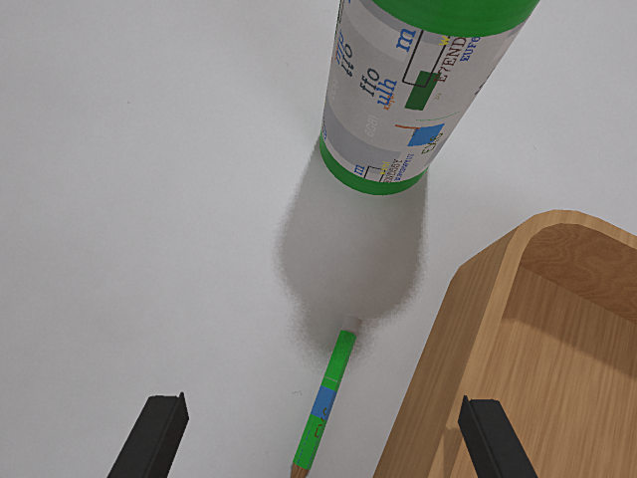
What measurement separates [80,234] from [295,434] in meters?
0.147

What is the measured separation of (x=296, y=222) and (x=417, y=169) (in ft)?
0.234

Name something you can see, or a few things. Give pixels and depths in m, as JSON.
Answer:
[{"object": "pencil", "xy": [325, 397], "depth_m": 0.166}, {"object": "bottle", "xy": [407, 83], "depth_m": 0.138}]

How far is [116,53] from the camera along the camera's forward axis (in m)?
0.237

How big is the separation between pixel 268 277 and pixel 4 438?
0.129 m

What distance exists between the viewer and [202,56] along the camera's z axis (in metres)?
0.243

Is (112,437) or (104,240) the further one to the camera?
(104,240)

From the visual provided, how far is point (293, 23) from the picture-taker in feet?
0.859

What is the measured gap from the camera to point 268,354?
0.179 metres

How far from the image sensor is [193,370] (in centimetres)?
17.3

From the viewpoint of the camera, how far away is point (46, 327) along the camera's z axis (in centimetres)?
17.4

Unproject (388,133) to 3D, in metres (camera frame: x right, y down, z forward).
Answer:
(0.031, -0.047, 0.166)

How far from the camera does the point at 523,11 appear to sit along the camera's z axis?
0.117 m

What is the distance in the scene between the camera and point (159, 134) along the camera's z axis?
0.715 feet

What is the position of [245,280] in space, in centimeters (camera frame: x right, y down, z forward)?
(-3.8, 2.1, 19.1)

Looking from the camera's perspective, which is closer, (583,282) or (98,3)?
(583,282)

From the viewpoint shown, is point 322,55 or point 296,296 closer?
point 296,296

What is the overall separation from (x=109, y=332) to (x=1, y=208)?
9.1cm
